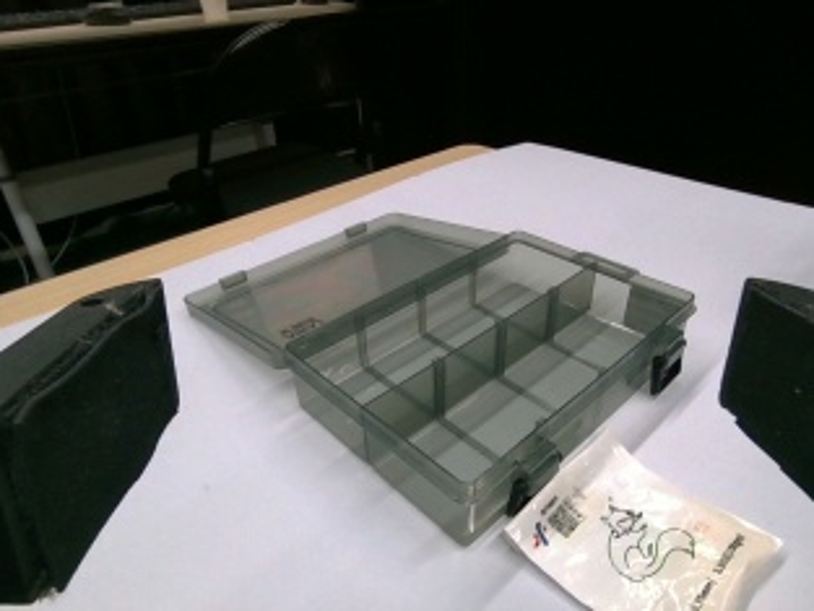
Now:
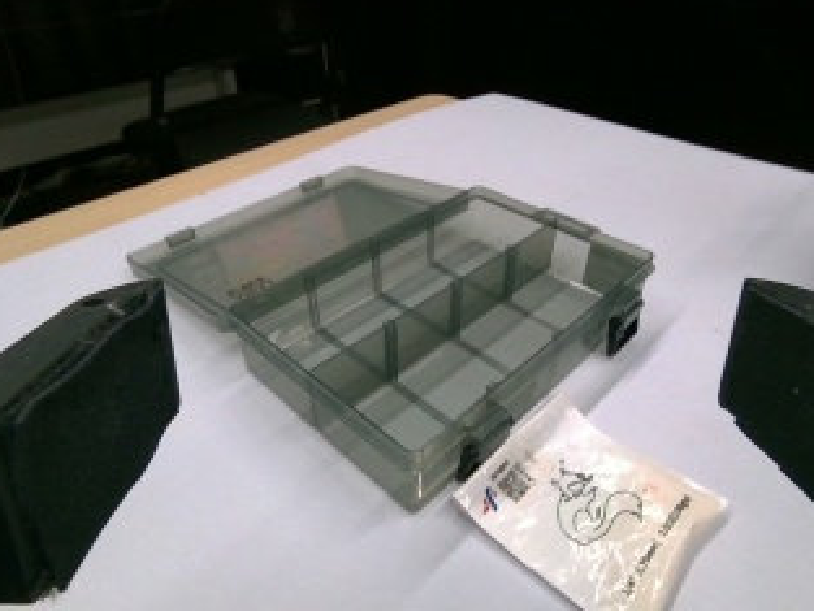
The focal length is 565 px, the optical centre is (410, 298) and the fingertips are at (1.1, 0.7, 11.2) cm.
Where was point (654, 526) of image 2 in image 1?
[708, 564]
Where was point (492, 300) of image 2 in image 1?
[535, 340]
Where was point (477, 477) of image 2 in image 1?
[527, 511]
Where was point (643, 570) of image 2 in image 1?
[699, 608]
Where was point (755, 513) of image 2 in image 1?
[811, 554]
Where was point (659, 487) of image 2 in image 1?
[711, 525]
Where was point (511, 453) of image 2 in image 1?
[559, 489]
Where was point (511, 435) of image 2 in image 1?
[559, 471]
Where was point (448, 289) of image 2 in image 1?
[493, 330]
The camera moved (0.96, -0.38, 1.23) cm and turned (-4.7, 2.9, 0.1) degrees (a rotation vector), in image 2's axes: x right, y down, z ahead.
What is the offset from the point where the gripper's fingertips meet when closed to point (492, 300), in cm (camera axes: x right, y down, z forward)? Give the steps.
In image 1: (535, 340)
Lens distortion: small
Corrected for the turn = (535, 340) rotated by (4.7, -2.9, -0.1) degrees = (505, 293)
Shift in x = 505 − 492 = 13 px
Pixels from centre = 505 − 410 = 95 px
Depth = (focal length × move right − pixels from centre × move ahead) / shift = (565 × 0.96 − 95 × 1.23) / 13 = (542.4 − 116.85) / 13 = 425.55 / 13 = 32.7 cm
Right of the camera = (x − centre x) × depth / focal length = (492 − 410) × 32.7 / 565 = 4.7 cm
Down from the camera = (y − centre y) × depth / focal length = (300 − 298) × 32.7 / 565 = 0.1 cm
From the fingertips = (right, down, depth) − fingertips = (4.7, 0.1, 32.7) − (1.1, 0.7, 11.2) = (3.6, -0.6, 21.5) cm
Between the fingers? no
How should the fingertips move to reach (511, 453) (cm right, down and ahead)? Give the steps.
In image 1: (559, 489)
Lens distortion: small
Corrected for the turn = (559, 489) rotated by (4.7, -2.9, -0.1) degrees = (526, 437)
Shift in y = 437 − 453 = -16 px
Pixels from centre = 437 − 298 = 139 px
Depth = (focal length × move down − pixels from centre × move ahead) / shift = (565 × (-0.38) − 139 × 1.23) / (-16) = (-214.7 − 170.97) / (-16) = -385.67 / (-16) = 24.1 cm
Right of the camera = (x − centre x) × depth / focal length = (511 − 410) × 24.1 / 565 = 4.3 cm
Down from the camera = (y − centre y) × depth / focal length = (453 − 298) × 24.1 / 565 = 6.6 cm
From the fingertips = (right, down, depth) − fingertips = (4.3, 6.6, 24.1) − (1.1, 0.7, 11.2) = (3.2, 5.9, 12.9) cm
Between the fingers? no
